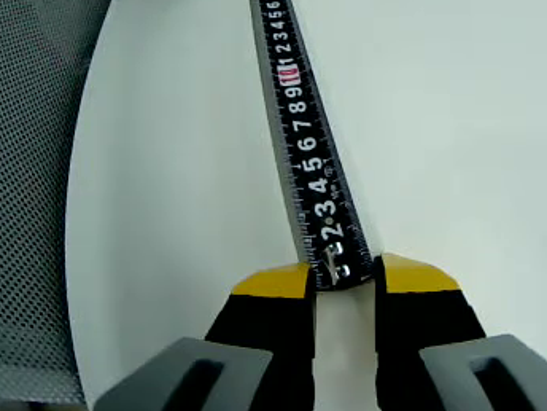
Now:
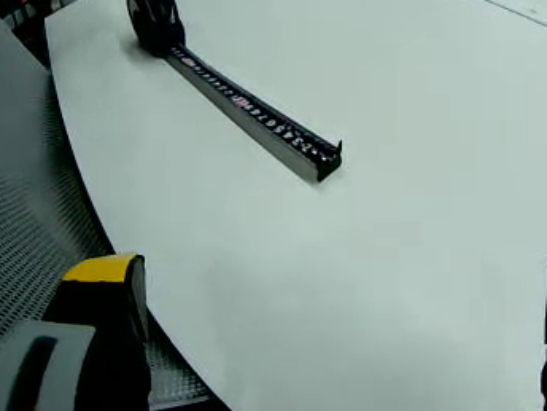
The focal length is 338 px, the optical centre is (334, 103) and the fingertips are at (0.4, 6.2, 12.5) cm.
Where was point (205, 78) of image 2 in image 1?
[268, 5]
